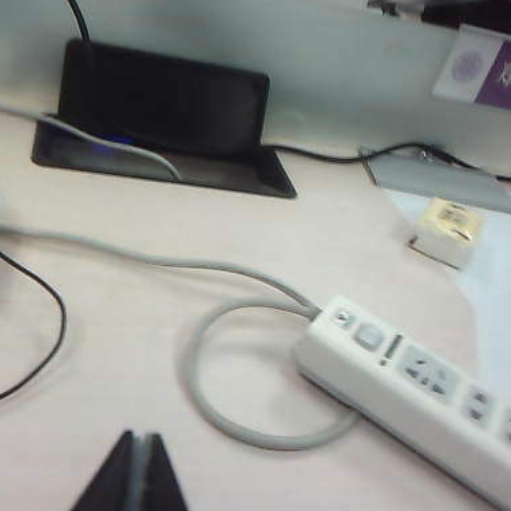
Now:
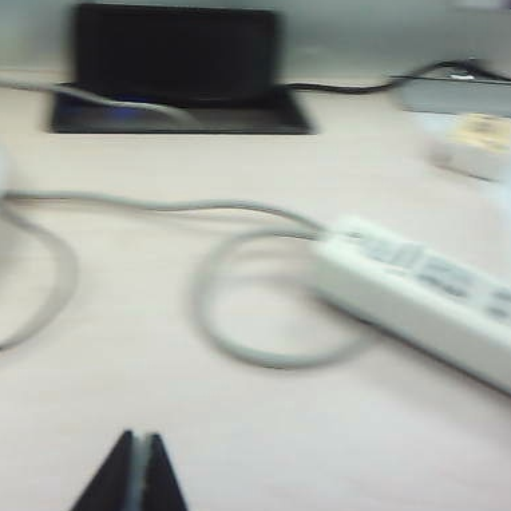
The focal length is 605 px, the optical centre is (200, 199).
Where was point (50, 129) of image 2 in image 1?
[35, 160]
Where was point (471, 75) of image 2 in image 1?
[438, 158]
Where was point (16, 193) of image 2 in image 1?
[5, 227]
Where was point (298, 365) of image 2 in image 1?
[285, 444]
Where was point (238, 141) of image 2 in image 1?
[223, 197]
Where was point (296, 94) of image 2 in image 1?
[277, 155]
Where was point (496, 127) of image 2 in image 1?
[464, 218]
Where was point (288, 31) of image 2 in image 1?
[274, 94]
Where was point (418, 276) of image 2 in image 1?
[403, 365]
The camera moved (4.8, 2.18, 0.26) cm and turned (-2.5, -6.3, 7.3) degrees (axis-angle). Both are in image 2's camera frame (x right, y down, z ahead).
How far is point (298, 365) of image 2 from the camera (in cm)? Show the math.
Match in image 1: (285, 444)
Lens distortion: small
Corrected for the turn = (285, 444) rotated by (2.5, 6.3, -7.3) degrees = (381, 402)
Parallax in x = 381 - 298 = 83 px
Pixels from centre = 381 - 200 = 181 px
Depth = (focal length * move right - pixels from centre * move ahead) / parallax = (605 * 4.8 - 181 * 0.26) / 83 = (2904 - 47.06) / 83 = 2856.94 / 83 = 34.4 cm
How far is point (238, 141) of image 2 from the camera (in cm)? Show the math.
Match in image 1: (223, 197)
Lens distortion: small
Corrected for the turn = (223, 197) rotated by (2.5, 6.3, -7.3) degrees = (288, 163)
Parallax in x = 288 - 238 = 50 px
Pixels from centre = 288 - 200 = 88 px
Depth = (focal length * move right - pixels from centre * move ahead) / parallax = (605 * 4.8 - 88 * 0.26) / 50 = (2904 - 22.88) / 50 = 2881.12 / 50 = 57.6 cm
